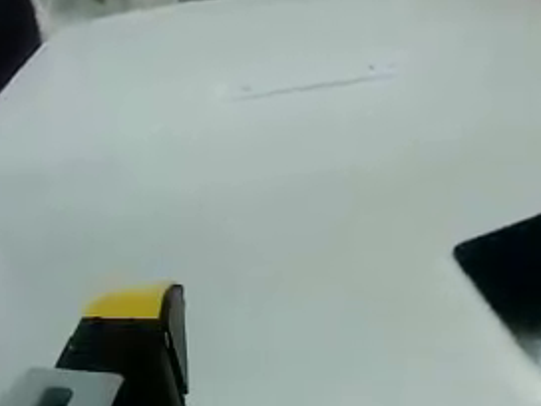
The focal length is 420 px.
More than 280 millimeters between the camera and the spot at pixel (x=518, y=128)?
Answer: yes
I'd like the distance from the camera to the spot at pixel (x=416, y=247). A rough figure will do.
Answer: 35 centimeters
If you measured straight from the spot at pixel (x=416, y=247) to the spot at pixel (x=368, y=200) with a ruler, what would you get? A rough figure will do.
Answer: 8 centimeters
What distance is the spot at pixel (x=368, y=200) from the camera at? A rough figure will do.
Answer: 41 centimeters
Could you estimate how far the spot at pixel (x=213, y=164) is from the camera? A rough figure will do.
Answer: 50 centimeters
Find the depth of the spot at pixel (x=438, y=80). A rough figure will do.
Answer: 61 centimeters
